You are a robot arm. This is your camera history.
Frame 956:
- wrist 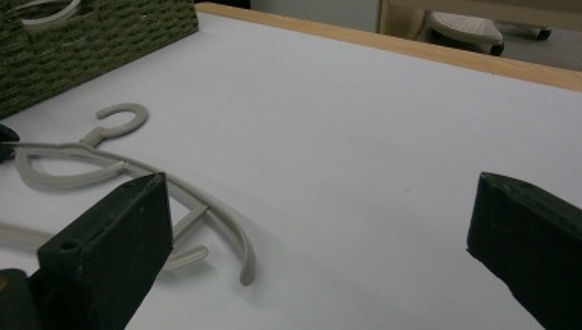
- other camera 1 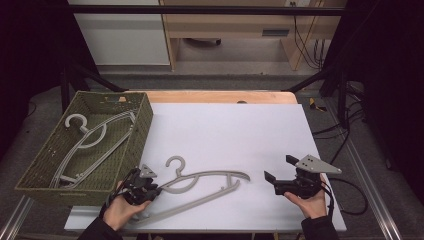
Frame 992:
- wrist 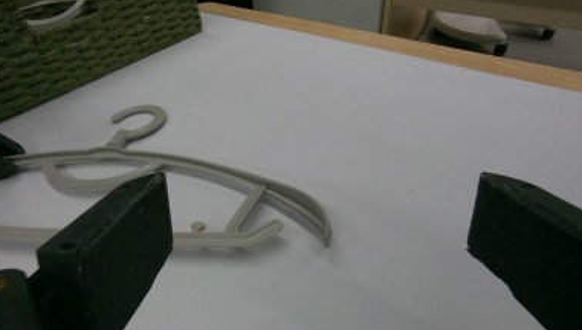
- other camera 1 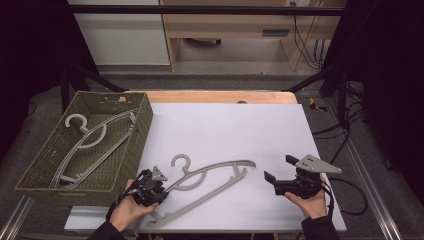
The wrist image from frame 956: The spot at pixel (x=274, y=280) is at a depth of 21.1 cm.
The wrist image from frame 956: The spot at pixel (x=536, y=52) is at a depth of 161.1 cm.
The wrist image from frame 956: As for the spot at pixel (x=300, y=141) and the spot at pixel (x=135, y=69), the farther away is the spot at pixel (x=135, y=69).
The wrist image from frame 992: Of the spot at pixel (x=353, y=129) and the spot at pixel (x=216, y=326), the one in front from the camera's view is the spot at pixel (x=216, y=326).
